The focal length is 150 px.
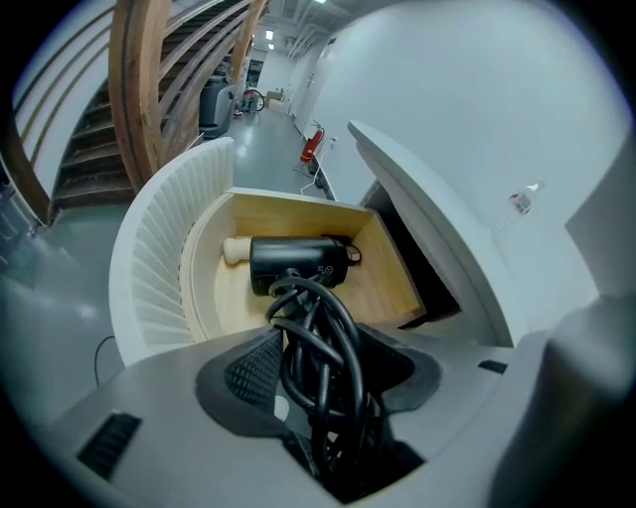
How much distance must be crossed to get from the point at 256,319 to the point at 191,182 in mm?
198

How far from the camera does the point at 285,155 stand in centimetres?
155.9

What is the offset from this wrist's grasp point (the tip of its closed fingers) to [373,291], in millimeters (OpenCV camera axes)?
(106, 22, 178)

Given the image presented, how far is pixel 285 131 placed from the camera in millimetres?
2039

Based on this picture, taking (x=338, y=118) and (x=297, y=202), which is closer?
(x=297, y=202)

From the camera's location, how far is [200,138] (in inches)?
42.47

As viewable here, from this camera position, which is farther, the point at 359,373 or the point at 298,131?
the point at 298,131

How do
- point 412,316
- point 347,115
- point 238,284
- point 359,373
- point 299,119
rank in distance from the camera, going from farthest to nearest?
point 299,119 > point 347,115 > point 238,284 > point 412,316 > point 359,373

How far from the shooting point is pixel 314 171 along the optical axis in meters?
1.510

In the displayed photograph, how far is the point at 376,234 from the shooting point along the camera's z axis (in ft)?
0.965

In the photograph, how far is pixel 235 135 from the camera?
58.14 inches

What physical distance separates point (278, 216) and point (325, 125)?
178.1cm

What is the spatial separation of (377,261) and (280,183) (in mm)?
1233

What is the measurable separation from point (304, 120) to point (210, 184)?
9.190 ft

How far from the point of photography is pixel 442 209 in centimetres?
6.7

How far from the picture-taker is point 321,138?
1.415 metres

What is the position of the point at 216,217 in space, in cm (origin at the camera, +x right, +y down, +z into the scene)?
(-13.3, -4.8, 17.3)

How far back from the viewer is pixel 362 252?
33.0 cm

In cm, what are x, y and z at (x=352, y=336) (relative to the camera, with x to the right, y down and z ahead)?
(2.4, 5.6, 9.3)

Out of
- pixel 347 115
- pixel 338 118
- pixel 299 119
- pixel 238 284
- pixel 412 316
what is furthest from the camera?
pixel 299 119

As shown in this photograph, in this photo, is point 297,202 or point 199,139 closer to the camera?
point 297,202

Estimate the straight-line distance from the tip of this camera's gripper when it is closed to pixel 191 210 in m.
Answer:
0.177

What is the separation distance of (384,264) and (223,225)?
0.936 feet

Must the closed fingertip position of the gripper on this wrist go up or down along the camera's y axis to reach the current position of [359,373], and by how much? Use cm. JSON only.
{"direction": "down", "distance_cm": 1.9}

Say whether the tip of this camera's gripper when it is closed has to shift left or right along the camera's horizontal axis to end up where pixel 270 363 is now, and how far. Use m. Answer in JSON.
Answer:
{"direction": "left", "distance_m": 0.039}

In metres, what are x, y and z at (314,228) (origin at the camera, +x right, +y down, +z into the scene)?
(-0.005, -0.052, 0.302)

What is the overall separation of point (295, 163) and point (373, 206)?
156.8 centimetres
